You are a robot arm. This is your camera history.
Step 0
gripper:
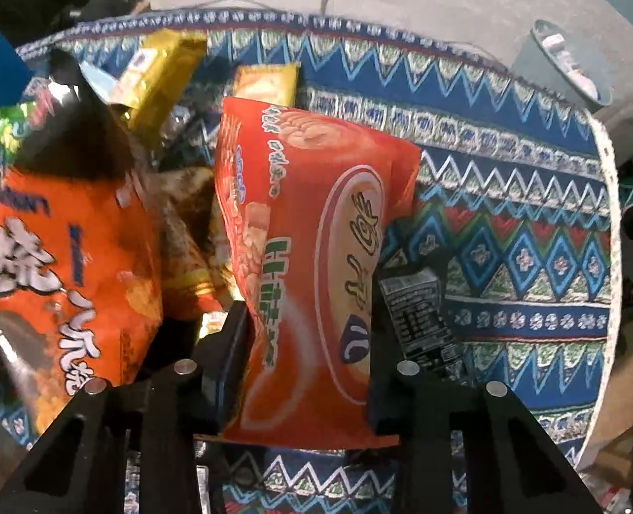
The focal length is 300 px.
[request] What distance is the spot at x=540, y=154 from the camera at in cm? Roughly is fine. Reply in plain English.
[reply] In camera coordinates, the spot at x=540, y=154 has a depth of 18 centimeters.
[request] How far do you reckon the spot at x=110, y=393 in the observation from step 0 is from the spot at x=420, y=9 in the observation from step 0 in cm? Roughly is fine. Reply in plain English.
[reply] The spot at x=420, y=9 in the observation from step 0 lies at a distance from the spot at x=110, y=393 in the observation from step 0 of about 86 centimeters.
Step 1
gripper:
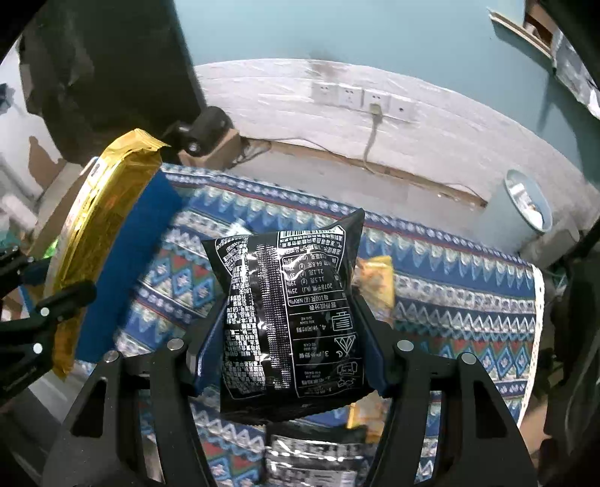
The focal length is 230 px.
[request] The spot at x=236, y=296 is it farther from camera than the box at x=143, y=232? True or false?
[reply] False
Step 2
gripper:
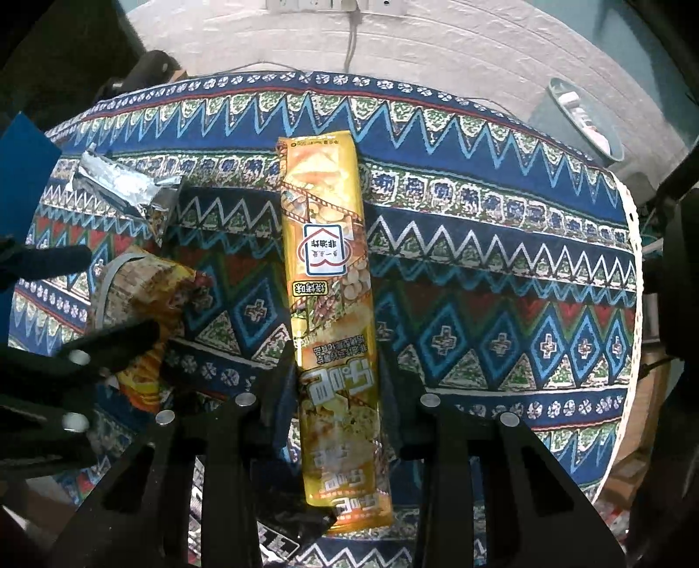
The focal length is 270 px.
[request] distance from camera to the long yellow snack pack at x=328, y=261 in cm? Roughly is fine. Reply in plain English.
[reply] From where the picture was taken, the long yellow snack pack at x=328, y=261 is about 11 centimeters away.
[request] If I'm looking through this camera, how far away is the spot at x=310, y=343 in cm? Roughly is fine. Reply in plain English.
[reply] Seen from the camera, the spot at x=310, y=343 lies at a depth of 11 centimeters.
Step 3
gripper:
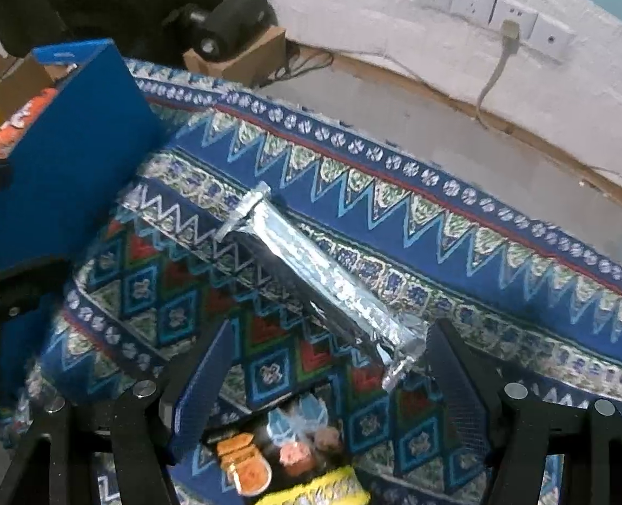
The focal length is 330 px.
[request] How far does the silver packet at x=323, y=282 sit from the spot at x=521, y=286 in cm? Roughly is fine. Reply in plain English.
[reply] The spot at x=521, y=286 and the silver packet at x=323, y=282 are 13 centimeters apart.
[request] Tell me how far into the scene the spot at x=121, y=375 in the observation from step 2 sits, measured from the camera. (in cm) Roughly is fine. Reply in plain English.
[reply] The spot at x=121, y=375 in the observation from step 2 appears at a camera distance of 10 centimeters.
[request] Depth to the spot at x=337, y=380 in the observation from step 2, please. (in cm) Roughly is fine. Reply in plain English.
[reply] The spot at x=337, y=380 in the observation from step 2 lies at roughly 10 centimeters from the camera.
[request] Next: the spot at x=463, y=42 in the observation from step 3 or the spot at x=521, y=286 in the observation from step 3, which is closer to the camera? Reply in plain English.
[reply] Of the spot at x=463, y=42 in the observation from step 3 and the spot at x=521, y=286 in the observation from step 3, the camera is closer to the spot at x=521, y=286 in the observation from step 3.
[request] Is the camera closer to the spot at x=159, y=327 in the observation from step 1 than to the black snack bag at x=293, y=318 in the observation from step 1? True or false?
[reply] False
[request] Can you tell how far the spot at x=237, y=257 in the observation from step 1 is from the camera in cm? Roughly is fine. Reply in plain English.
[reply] The estimated depth of the spot at x=237, y=257 in the observation from step 1 from the camera is 10 centimeters.
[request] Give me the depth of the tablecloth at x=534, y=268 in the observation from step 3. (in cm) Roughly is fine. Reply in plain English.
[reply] The depth of the tablecloth at x=534, y=268 in the observation from step 3 is 19 centimeters.
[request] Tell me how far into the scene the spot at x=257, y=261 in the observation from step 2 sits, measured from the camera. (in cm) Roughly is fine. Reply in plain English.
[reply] Along the camera's viewing axis, the spot at x=257, y=261 in the observation from step 2 is 15 centimeters out.
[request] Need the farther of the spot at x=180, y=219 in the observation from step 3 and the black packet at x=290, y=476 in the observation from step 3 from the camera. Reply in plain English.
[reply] Between the black packet at x=290, y=476 in the observation from step 3 and the spot at x=180, y=219 in the observation from step 3, the one that lies farther from the camera is the spot at x=180, y=219 in the observation from step 3.
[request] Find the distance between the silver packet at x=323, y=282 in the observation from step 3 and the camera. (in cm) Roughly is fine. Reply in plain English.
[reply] Measured from the camera, the silver packet at x=323, y=282 in the observation from step 3 is 19 centimeters away.
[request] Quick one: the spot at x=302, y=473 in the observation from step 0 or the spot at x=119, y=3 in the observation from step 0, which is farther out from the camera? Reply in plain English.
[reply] Comparing the spot at x=302, y=473 in the observation from step 0 and the spot at x=119, y=3 in the observation from step 0, the more distant object is the spot at x=119, y=3 in the observation from step 0.
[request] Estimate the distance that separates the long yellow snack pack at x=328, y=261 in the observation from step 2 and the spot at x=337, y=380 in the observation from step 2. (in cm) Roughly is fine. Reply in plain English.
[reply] The distance of the long yellow snack pack at x=328, y=261 in the observation from step 2 from the spot at x=337, y=380 in the observation from step 2 is about 5 centimeters.
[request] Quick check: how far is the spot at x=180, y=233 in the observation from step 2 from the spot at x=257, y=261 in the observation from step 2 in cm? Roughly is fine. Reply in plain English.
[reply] The distance separating the spot at x=180, y=233 in the observation from step 2 and the spot at x=257, y=261 in the observation from step 2 is roughly 6 centimeters.
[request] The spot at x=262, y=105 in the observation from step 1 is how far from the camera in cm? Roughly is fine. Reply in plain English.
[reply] From the lens, the spot at x=262, y=105 in the observation from step 1 is about 78 centimeters away.
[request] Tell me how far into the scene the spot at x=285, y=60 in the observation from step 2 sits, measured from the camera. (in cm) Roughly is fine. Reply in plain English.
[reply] The estimated depth of the spot at x=285, y=60 in the observation from step 2 from the camera is 57 centimeters.
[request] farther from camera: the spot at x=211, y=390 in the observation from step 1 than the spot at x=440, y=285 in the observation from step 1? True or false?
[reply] False
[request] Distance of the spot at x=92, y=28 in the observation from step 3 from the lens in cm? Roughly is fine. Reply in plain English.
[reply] The distance between the lens and the spot at x=92, y=28 in the observation from step 3 is 47 centimeters.
